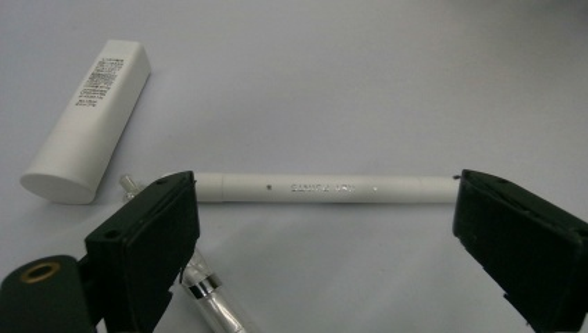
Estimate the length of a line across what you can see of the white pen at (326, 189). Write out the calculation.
Physical size ≈ 1.3 cm
Edge pixels: (326, 174), (326, 202)
Apparent size = 202 − 174 = 28 px
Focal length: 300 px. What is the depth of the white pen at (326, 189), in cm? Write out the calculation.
Depth = focal length × physical size / apparent size = 300 × 1.3 / 28 = 13.9 cm
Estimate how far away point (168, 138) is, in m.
0.154
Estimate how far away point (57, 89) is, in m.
0.164
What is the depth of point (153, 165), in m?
0.144
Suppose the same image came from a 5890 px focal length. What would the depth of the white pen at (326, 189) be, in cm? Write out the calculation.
Depth = focal length × physical size / apparent size = 5890 × 1.3 / 28 = 273.5 cm
